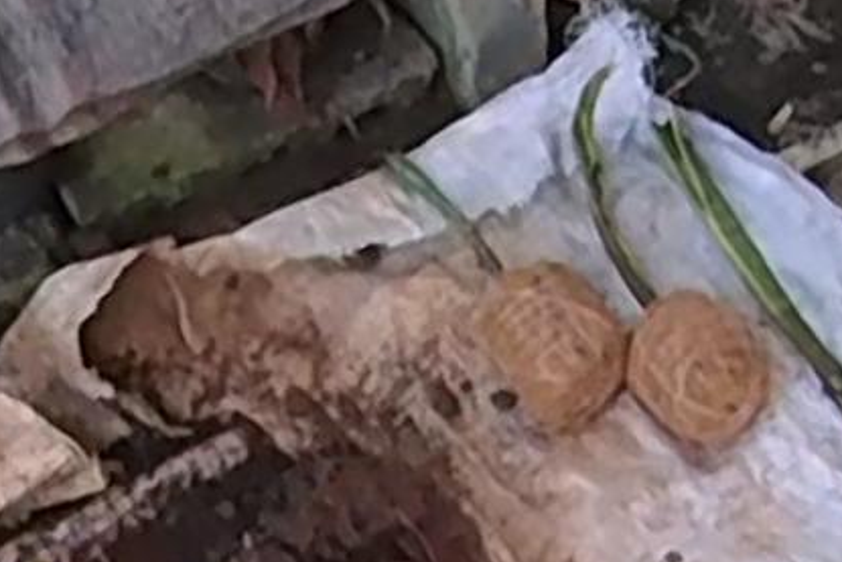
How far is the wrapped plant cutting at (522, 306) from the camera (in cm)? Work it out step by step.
Endpoints: (396, 152), (593, 420)
True size ≈ 21.9 cm
Size in pixels = √((593 − 396)² + (420 − 152)²) = 333 px
Focal length ≈ 1450 px
Distance from the camera = focal length × true size ÷ size in pixels = 1450 × 21.9 ÷ 333 = 95.4 cm
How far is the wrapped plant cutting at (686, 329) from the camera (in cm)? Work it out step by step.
Endpoints: (573, 118), (745, 431)
True size ≈ 23.8 cm
Size in pixels = √((745 − 573)² + (431 − 118)²) = 357 px
Distance from the camera = focal length × true size ÷ size in pixels = 1450 × 23.8 ÷ 357 = 96.7 cm
